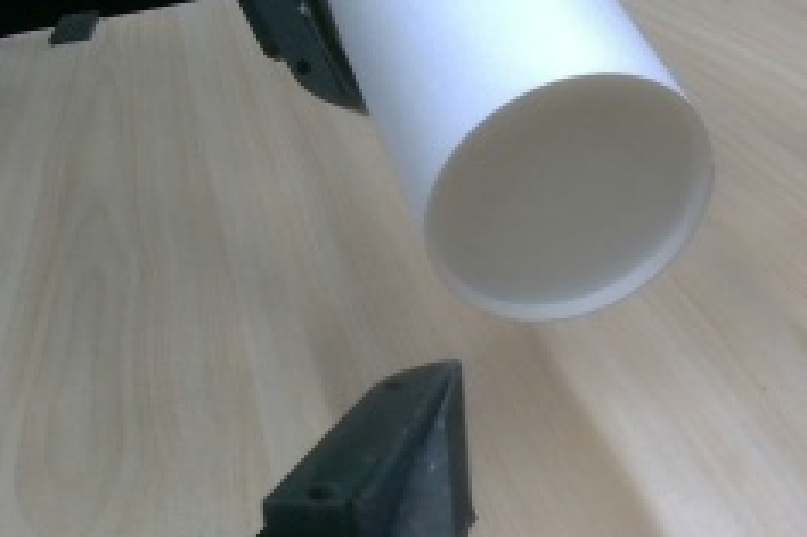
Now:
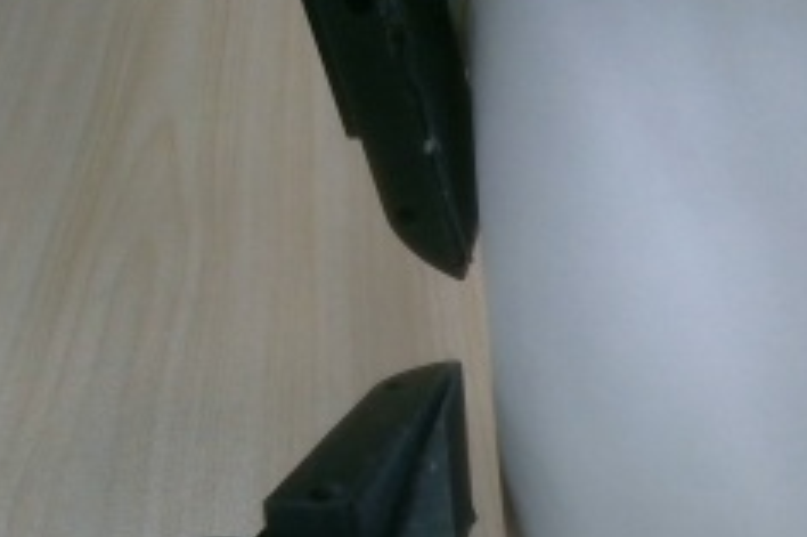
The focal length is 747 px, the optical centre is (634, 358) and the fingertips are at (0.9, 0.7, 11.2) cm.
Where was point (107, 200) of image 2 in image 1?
[60, 253]
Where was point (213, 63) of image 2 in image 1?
[128, 156]
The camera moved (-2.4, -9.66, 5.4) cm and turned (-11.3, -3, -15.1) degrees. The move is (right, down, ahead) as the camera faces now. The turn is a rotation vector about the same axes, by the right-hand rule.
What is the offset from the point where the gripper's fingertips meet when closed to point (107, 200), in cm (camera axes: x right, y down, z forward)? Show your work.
In image 1: (60, 253)
Lens distortion: small
Without the rotation = (60, 253) rotated by (11.3, 3, 15.1) degrees = (151, -44)
Shift in y = -44 - 200 = -244 px
Pixels from centre = -44 - 358 = -402 px
Depth = (focal length * move down - pixels from centre * move ahead) / shift = (747 * (-9.66) - (-402) * 5.4) / (-244) = (-7216.02 - (-2170.8)) / (-244) = -5045.22 / (-244) = 20.7 cm
Right of the camera ≈ -14.8 cm
Down from the camera ≈ -4.5 cm
From the fingertips = (right, down, depth) - fingertips = (-14.8, -4.5, 20.7) - (0.9, 0.7, 11.2) = (-15.7, -5.2, 9.5) cm
Between the fingers? no
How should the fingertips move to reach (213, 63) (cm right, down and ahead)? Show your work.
In image 1: (128, 156)
Lens distortion: small
Without the rotation = (128, 156) rotated by (11.3, 3, 15.1) degrees = (232, -134)
Shift in y = -134 - 63 = -197 px
Pixels from centre = -134 - 358 = -492 px
Depth = (focal length * move down - pixels from centre * move ahead) / shift = (747 * (-9.66) - (-492) * 5.4) / (-197) = (-7216.02 - (-2656.8)) / (-197) = -4559.22 / (-197) = 23.1 cm
Right of the camera ≈ -13.2 cm
Down from the camera ≈ -9.3 cm
From the fingertips = (right, down, depth) - fingertips = (-13.2, -9.3, 23.1) - (0.9, 0.7, 11.2) = (-14.1, -10.0, 11.9) cm
Between the fingers? no
